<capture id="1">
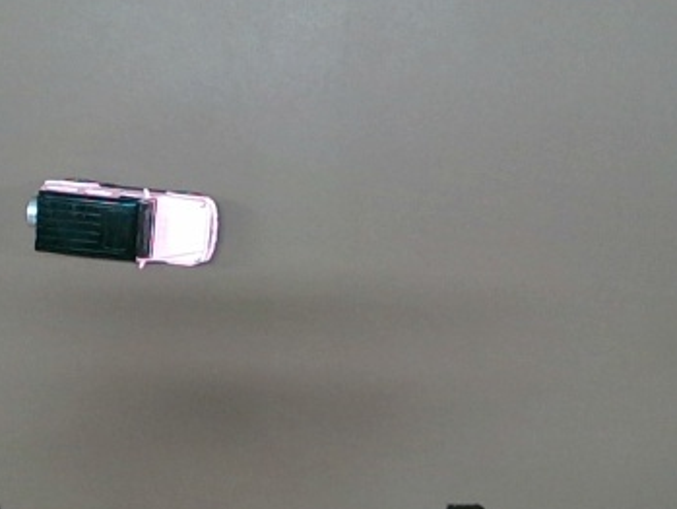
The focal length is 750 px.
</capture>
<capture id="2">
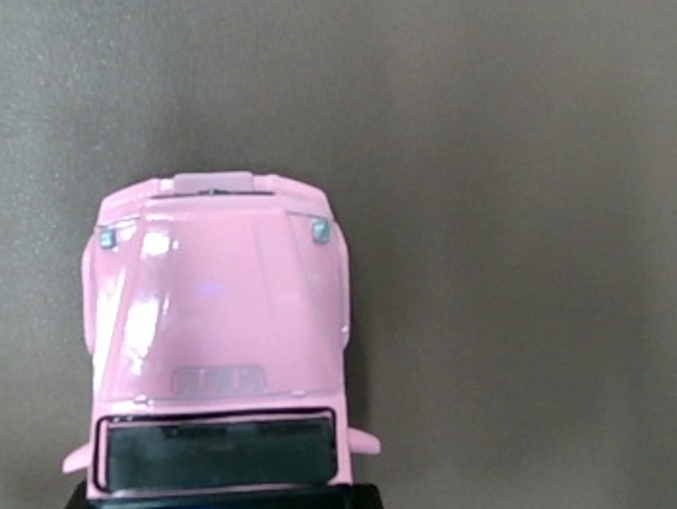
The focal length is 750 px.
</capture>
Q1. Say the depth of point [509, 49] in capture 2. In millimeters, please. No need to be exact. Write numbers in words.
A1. one hundred sixty-six millimetres

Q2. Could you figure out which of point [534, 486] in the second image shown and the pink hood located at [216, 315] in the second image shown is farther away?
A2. point [534, 486] in the second image shown

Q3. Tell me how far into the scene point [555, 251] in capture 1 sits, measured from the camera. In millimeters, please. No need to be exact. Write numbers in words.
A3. six hundred fourteen millimetres

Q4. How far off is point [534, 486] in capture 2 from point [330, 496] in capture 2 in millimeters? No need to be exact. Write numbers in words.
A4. seventy-three millimetres

